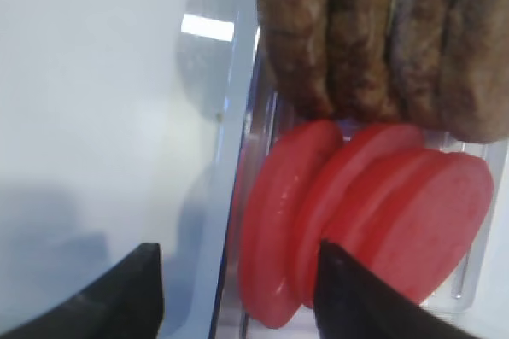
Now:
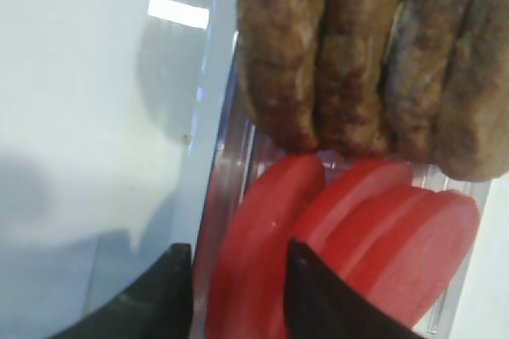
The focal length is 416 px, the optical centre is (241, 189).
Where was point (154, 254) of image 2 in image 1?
[194, 221]
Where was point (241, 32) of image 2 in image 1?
[260, 10]
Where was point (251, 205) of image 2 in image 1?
[275, 161]
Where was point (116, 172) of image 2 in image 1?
[161, 148]
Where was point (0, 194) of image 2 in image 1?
[66, 169]
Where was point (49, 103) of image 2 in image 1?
[105, 91]
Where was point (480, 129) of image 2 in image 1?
[477, 87]
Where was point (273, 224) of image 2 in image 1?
[295, 175]
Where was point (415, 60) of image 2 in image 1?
[413, 29]
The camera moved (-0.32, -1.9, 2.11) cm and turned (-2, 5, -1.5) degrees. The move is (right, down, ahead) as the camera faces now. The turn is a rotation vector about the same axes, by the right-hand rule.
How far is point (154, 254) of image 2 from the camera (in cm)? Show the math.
Same point in image 1: (194, 221)
Lens distortion: small
With the camera's turn undone = (194, 221) rotated by (2, -5, 1.5) degrees = (156, 205)
Disparity in y = 205 − 254 = -49 px
Pixels from centre = 205 − 189 = 16 px
Depth = (focal length × move down − pixels from centre × move ahead) ÷ disparity = (416 × (-1.9) − 16 × 2.11) ÷ (-49) = (-790.4 − 33.76) ÷ (-49) = -824.16 ÷ (-49) = 16.8 cm
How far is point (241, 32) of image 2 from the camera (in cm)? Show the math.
Same point in image 1: (260, 10)
Lens distortion: small
With the camera's turn undone = (260, 10) rotated by (2, -5, 1.5) degrees = (229, -7)
Disparity in y = -7 − 32 = -39 px
Pixels from centre = -7 − 189 = -196 px
Depth = (focal length × move down − pixels from centre × move ahead) ÷ disparity = (416 × (-1.9) − (-196) × 2.11) ÷ (-39) = (-790.4 − (-413.56)) ÷ (-39) = -376.84 ÷ (-39) = 9.7 cm
